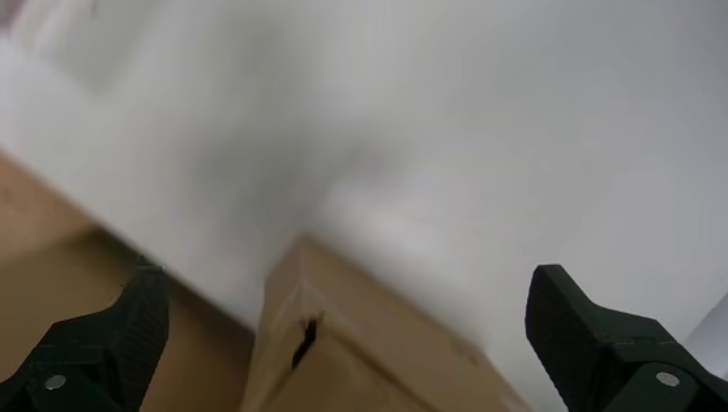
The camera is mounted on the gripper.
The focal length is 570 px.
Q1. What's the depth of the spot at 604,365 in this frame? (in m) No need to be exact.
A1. ~0.12 m

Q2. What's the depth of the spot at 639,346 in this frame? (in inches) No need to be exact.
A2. ~5 in

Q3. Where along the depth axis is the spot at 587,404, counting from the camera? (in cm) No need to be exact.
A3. ~13 cm

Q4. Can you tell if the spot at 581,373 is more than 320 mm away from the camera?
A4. no

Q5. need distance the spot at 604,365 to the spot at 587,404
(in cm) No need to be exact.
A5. ~1 cm

